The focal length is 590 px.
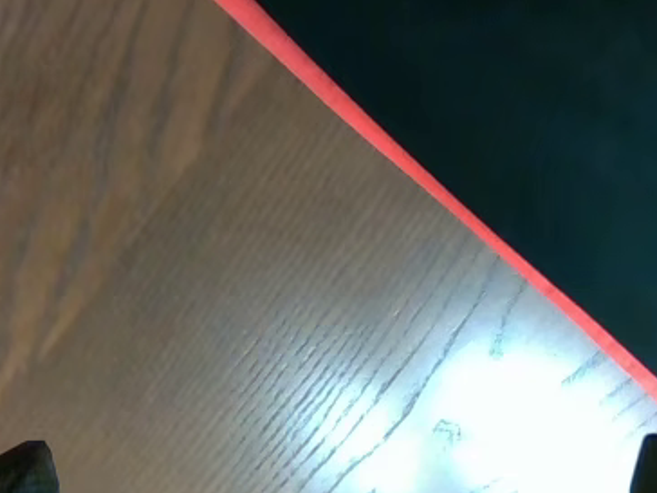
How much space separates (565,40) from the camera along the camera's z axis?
10.08 inches

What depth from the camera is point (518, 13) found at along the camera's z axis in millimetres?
254

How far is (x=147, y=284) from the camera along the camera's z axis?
288mm

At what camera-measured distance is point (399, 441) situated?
1.009ft

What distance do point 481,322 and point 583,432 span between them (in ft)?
0.286

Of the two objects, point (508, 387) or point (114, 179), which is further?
point (508, 387)

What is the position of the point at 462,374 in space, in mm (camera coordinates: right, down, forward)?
(70, 66, 299)

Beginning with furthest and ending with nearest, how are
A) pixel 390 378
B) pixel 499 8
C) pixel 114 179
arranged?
pixel 390 378 → pixel 114 179 → pixel 499 8

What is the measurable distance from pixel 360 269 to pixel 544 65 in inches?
4.87

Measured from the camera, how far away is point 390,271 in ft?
0.938

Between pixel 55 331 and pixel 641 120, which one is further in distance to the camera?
pixel 55 331

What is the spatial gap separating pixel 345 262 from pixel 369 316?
3.0 centimetres

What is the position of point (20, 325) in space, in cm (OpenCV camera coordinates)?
(-15.4, 4.0, 29.3)

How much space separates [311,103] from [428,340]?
5.08 inches

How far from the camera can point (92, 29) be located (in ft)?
0.855

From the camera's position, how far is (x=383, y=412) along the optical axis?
0.304 meters

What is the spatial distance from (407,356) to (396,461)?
61 mm

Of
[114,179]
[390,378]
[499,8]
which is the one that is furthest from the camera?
[390,378]

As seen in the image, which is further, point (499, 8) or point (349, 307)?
point (349, 307)

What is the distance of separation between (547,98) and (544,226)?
5.9 cm

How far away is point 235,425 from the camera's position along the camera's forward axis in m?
0.306

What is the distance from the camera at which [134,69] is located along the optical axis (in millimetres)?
264

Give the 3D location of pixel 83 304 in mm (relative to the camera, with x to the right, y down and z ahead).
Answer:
(-121, 29, 290)
